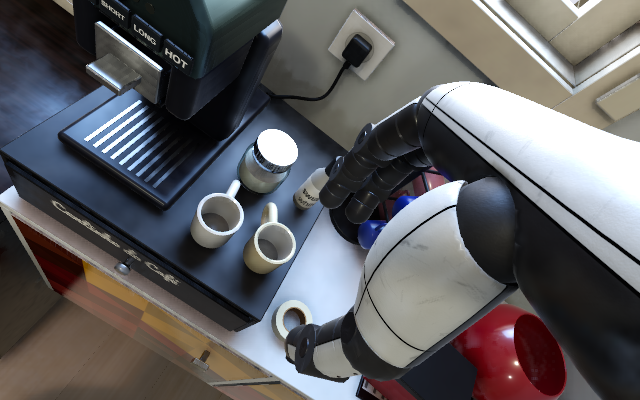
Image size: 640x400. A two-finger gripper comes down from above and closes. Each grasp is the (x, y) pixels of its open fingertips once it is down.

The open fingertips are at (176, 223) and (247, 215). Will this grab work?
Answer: Yes

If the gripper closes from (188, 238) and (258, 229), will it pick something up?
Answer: No

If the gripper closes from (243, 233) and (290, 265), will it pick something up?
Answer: Yes

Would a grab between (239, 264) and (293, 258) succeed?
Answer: Yes

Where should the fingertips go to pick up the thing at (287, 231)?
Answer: [[245, 227], [293, 264]]

